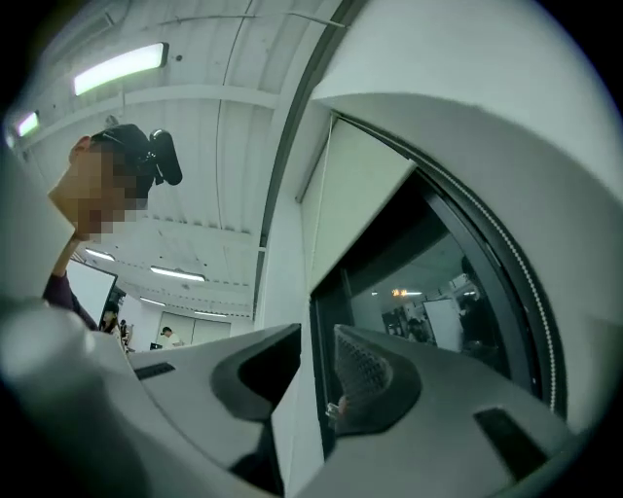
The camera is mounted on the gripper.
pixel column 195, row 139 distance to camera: 38.2 inches
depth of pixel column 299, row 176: 44.3 inches
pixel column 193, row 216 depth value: 65.9 inches
